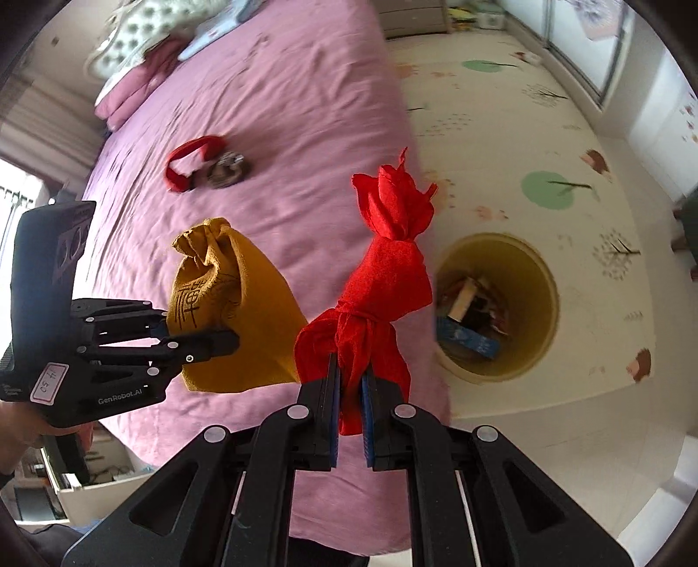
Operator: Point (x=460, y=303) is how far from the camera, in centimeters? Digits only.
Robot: 66.3
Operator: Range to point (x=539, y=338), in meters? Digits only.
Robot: 0.421
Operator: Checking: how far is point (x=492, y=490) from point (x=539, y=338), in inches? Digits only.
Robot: 20.1
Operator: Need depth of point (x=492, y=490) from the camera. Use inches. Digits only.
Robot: 1.7
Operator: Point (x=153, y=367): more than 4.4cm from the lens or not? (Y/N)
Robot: Y
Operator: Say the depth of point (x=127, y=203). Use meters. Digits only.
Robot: 0.533
